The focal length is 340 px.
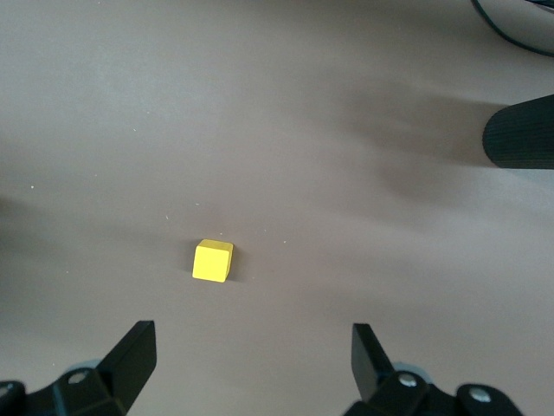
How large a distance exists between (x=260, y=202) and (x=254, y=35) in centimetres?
24.9

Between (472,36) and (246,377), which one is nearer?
(472,36)

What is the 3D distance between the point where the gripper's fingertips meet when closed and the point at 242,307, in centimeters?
41.2

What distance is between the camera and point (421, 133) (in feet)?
1.685

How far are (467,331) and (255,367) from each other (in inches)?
14.35

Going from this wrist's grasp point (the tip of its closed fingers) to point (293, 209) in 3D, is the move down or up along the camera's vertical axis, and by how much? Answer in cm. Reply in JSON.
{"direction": "up", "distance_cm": 6.0}

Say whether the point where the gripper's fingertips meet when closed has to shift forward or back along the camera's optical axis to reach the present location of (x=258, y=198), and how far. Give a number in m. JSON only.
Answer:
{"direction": "forward", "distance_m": 0.367}

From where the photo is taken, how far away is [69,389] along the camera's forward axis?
100 millimetres

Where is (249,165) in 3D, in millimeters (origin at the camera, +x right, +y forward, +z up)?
(-46, 523, 67)

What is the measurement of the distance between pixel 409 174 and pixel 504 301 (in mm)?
271

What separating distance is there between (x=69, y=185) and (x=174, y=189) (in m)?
0.169

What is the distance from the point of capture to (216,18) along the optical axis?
49.1 centimetres

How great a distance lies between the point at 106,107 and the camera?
1.678 ft

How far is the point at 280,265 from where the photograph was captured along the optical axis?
0.547 m

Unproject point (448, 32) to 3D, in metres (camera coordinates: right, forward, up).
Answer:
(0.251, 0.491, 0.262)

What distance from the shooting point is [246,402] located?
1.924 ft

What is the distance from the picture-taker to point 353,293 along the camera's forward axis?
0.553 meters

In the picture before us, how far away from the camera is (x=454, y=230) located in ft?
1.758

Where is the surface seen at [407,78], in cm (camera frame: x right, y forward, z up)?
(19.3, 50.1, 19.7)

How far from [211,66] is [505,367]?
694mm

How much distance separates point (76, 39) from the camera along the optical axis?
19.57 inches

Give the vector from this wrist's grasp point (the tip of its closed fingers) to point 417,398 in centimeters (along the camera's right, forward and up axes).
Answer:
(5.1, -6.8, 0.5)

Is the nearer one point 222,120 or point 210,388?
point 222,120

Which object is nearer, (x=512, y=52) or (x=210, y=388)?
(x=512, y=52)

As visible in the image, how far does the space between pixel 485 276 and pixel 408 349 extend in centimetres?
17.6
